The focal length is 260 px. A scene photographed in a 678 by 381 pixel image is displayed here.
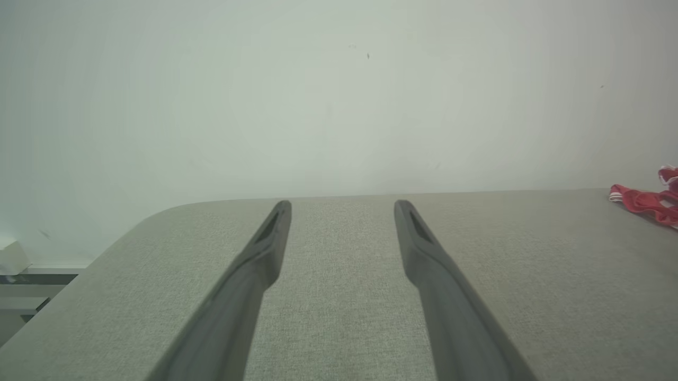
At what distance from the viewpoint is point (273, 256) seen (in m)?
0.09

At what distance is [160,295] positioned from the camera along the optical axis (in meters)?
0.27

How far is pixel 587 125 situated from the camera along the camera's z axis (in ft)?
2.01

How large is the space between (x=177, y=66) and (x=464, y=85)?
610 mm

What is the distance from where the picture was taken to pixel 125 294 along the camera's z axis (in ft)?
0.89

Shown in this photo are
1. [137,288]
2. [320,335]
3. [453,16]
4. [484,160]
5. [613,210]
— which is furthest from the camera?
[484,160]

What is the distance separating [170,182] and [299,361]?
57.4cm

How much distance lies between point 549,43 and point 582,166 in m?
0.34

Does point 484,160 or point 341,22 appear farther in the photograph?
point 484,160

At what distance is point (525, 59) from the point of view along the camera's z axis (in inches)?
21.38

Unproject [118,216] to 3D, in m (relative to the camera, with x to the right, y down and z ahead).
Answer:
(-0.562, 0.037, 0.633)

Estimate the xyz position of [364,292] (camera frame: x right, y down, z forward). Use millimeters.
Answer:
(26, 93, 262)

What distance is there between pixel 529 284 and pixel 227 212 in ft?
1.41

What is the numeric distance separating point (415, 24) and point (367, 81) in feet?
0.46

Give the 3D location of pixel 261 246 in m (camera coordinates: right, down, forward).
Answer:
(-0.026, 0.015, 0.086)

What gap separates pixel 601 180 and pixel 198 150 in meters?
1.06

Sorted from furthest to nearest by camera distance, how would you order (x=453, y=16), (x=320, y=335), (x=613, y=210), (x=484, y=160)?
(x=484, y=160) → (x=453, y=16) → (x=613, y=210) → (x=320, y=335)

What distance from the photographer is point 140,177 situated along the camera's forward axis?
595mm

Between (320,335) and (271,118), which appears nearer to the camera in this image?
(320,335)

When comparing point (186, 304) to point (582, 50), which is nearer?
point (186, 304)

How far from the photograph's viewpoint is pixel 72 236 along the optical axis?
0.65 meters

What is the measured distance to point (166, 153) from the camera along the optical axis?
22.72 inches

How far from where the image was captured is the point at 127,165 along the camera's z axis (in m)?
0.58
